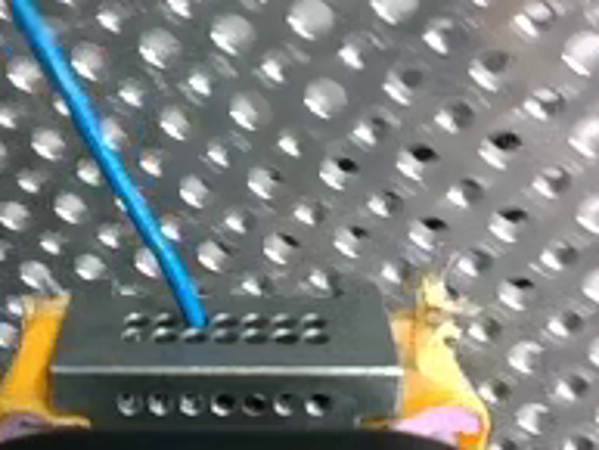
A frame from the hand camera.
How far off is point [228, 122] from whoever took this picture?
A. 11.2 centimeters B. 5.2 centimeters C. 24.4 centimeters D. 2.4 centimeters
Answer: C
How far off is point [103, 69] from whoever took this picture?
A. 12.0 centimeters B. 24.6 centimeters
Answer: B
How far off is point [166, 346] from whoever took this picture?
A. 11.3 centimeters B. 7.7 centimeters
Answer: A
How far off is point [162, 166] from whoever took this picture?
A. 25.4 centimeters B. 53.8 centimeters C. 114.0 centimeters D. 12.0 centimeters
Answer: A
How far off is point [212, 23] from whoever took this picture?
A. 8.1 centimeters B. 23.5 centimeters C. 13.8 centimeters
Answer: B
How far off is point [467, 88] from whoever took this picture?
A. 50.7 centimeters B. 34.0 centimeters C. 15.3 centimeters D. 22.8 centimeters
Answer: D
